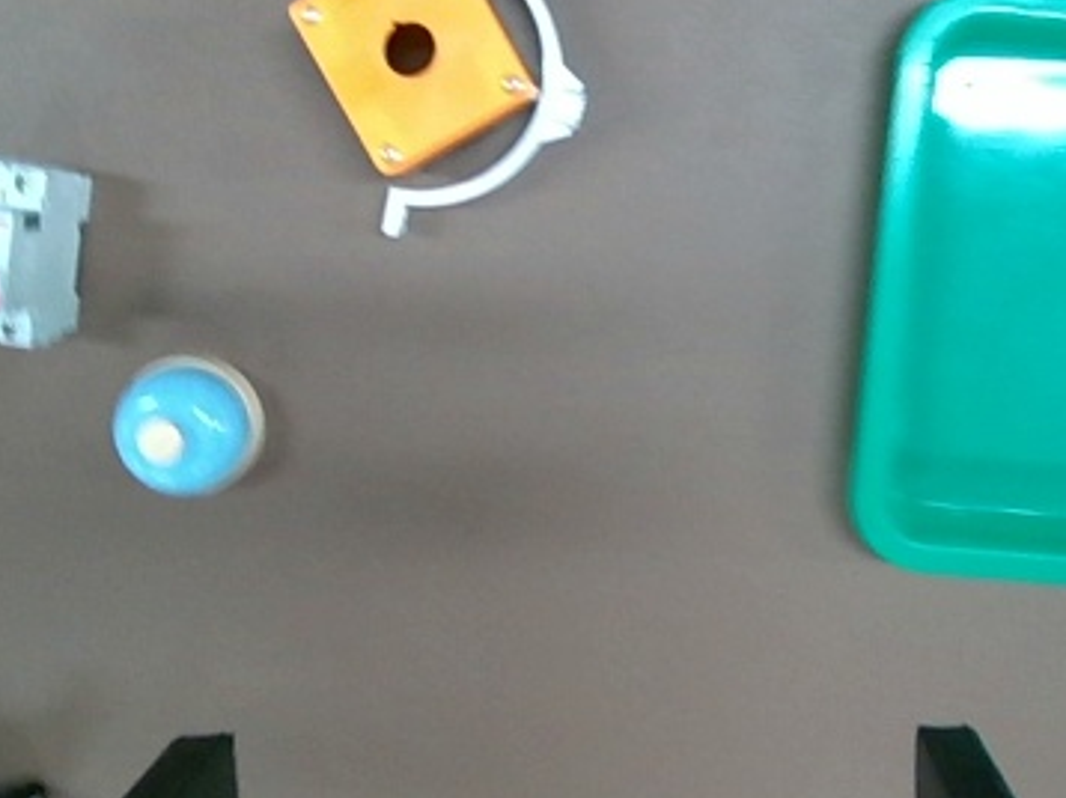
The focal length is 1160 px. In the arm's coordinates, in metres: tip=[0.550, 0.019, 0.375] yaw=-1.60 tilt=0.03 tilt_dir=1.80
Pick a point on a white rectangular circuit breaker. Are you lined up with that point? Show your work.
White rectangular circuit breaker: at (1, 245)
Going straight down, the gripper lands at: (642, 361)
Gap right in the picture ≈ -0.262 m
Gap up in the picture ≈ 0.060 m
Picture right, in the arm's axes = (cos(yaw), sin(yaw)) = (cos(-1.60), sin(-1.60)) = (-0.029, -1.000)
Picture up, in the arm's axes = (-sin(yaw), cos(yaw)) = (1.000, -0.029)
Move = gap right * picture right + gap up * picture up = -0.262 * (-0.029, -1.000) + 0.060 * (1.000, -0.029) = (0.068, 0.260) m
Target = tip + move = (0.550, 0.019) + (0.068, 0.260) = (0.618, 0.279) m
Distance to move = sqrt(0.068^2 + 0.260^2) = 0.269 m
Lined up (within 0.02 m)? 0.269 >= 0.02, so no
